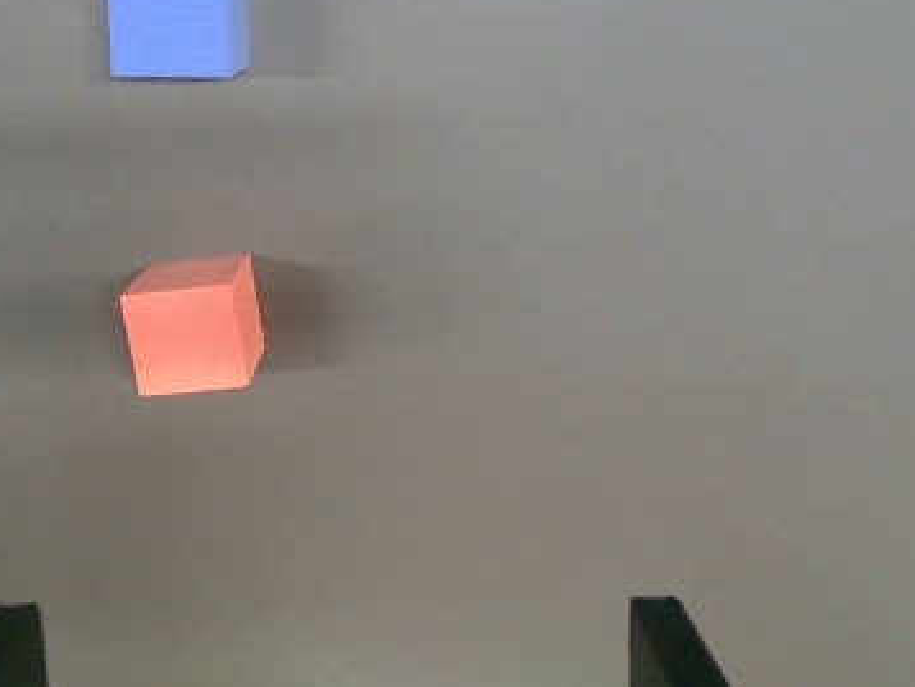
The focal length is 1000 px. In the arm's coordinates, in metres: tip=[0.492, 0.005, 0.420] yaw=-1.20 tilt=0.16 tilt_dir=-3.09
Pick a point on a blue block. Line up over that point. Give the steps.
Blue block: pixel (178, 8)
Spot straight below the gripper: (415, 157)
Gap right in the picture ≈ -0.118 m
Gap up in the picture ≈ 0.089 m
Picture right, in the arm's axes = (cos(yaw), sin(yaw)) = (cos(-1.20), sin(-1.20)) = (0.362, -0.932)
Picture up, in the arm's axes = (-sin(yaw), cos(yaw)) = (0.932, 0.362)
Move = gap right · picture right + gap up · picture up = -0.118 · (0.362, -0.932) + 0.089 · (0.932, 0.362) = (0.040, 0.142) m
New position = tip + move = (0.492, 0.005) + (0.040, 0.142) = (0.532, 0.147) m
Distance to move = √(0.040² + 0.142²) = 0.148 m
Lined up to begin with (within 0.02 m)? 0.148 ≥ 0.02, so no
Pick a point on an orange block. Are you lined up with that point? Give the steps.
Orange block: pixel (196, 329)
Spot straight below the gripper: (415, 157)
Gap right in the picture ≈ -0.122 m
Gap up in the picture ≈ -0.087 m
Picture right, in the arm's axes = (cos(yaw), sin(yaw)) = (cos(-1.20), sin(-1.20)) = (0.362, -0.932)
Picture up, in the arm's axes = (-sin(yaw), cos(yaw)) = (0.932, 0.362)
Move = gap right · picture right + gap up · picture up = -0.122 · (0.362, -0.932) + (-0.087) · (0.932, 0.362) = (-0.125, 0.082) m
New position = tip + move = (0.492, 0.005) + (-0.125, 0.082) = (0.367, 0.087) m
Distance to move = √((-0.125)² + 0.082²) = 0.149 m
Lined up (within 0.02 m)? 0.149 ≥ 0.02, so no
